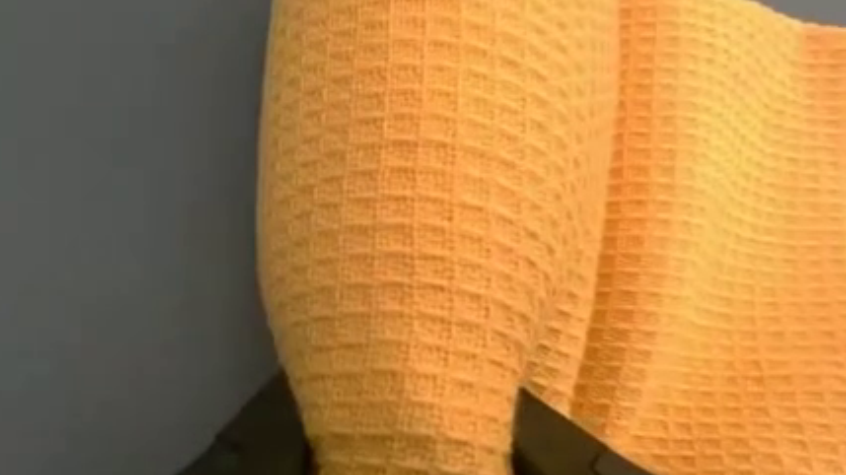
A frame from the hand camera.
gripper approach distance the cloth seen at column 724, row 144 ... 2.9 centimeters
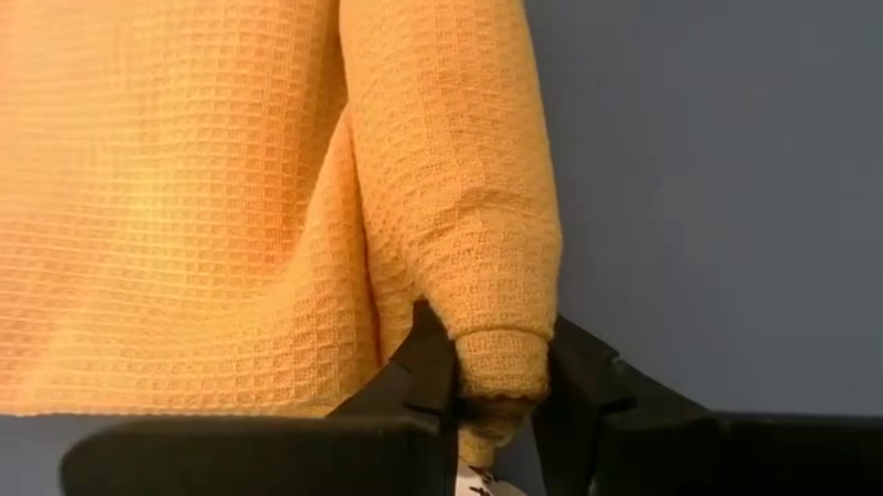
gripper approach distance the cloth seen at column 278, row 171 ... 1.4 centimeters
